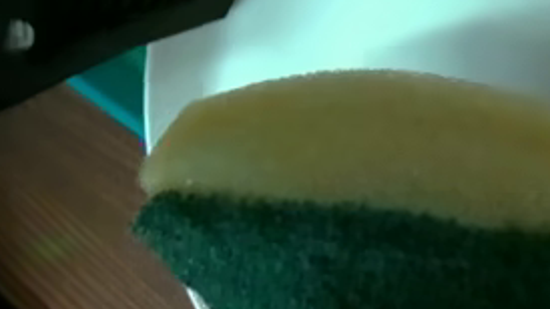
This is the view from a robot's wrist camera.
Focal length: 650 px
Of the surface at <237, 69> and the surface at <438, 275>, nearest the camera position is the surface at <438, 275>.
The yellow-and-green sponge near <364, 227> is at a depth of 6.7 cm.
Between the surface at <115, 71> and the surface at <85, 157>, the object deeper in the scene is the surface at <85, 157>.
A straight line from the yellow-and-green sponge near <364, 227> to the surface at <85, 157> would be 22.1 cm long.
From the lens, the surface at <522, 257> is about 6.6 cm away.
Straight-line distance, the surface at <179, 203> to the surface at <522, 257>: 3.7 cm.
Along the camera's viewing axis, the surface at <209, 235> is 7.1 cm out.
